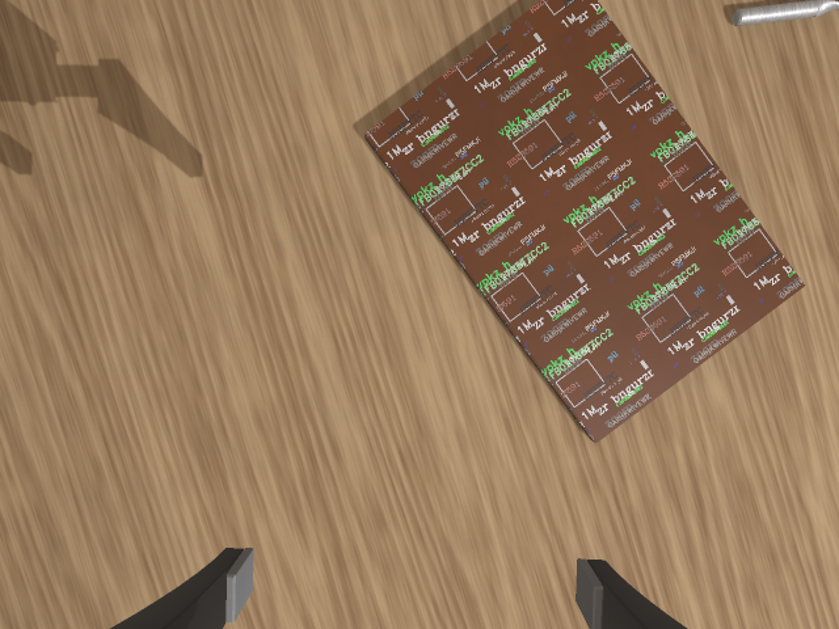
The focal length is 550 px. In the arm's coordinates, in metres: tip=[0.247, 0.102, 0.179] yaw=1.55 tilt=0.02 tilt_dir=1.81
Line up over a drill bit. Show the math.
Drill bit: at (783, 12)
Going straight down, the gripper lands at: (412, 412)
Offset right in the image ≈ 0.232 m
Offset up in the image ≈ 0.268 m
Image right, in the arm's axes = (cos(yaw), sin(yaw)) = (cos(1.55), sin(1.55)) = (0.021, 1.000)
Image up, in the arm's axes = (-sin(yaw), cos(yaw)) = (-1.000, 0.021)
Move = offset right · image right + offset up · image up = 0.232 · (0.021, 1.000) + 0.268 · (-1.000, 0.021) = (-0.263, 0.238) m
New position = tip + move = (0.247, 0.102) + (-0.263, 0.238) = (-0.016, 0.340) m
Distance to move = √((-0.263)² + 0.238²) = 0.355 m
Lined up to begin with (within 0.02 m)? 0.355 ≥ 0.02, so no
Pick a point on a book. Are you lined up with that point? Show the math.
Book: at (585, 210)
Going straight down, the gripper lands at: (412, 412)
Offset right in the image ≈ 0.107 m
Offset up in the image ≈ 0.136 m
Image right, in the arm's axes = (cos(yaw), sin(yaw)) = (cos(1.55), sin(1.55)) = (0.021, 1.000)
Image up, in the arm's axes = (-sin(yaw), cos(yaw)) = (-1.000, 0.021)
Move = offset right · image right + offset up · image up = 0.107 · (0.021, 1.000) + 0.136 · (-1.000, 0.021) = (-0.134, 0.110) m
New position = tip + move = (0.247, 0.102) + (-0.134, 0.110) = (0.113, 0.212) m
Distance to move = √((-0.134)² + 0.110²) = 0.173 m
Lined up (within 0.02 m)? 0.173 ≥ 0.02, so no
